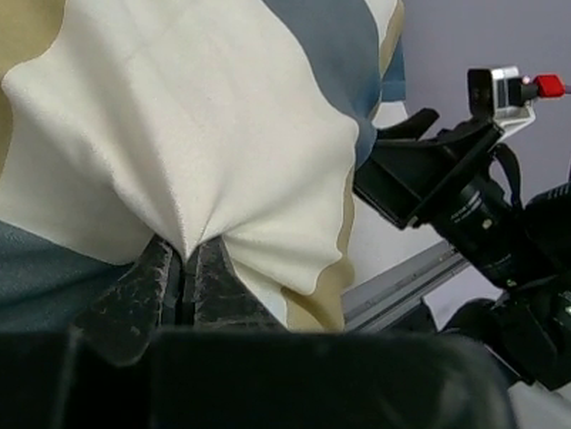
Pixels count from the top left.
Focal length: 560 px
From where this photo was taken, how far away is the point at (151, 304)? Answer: 9.2 cm
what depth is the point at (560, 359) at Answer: 47.4 cm
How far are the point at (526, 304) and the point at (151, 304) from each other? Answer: 43.6 cm
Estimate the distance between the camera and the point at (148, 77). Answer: 15.1 cm
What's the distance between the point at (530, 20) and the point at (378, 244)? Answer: 34.0 cm
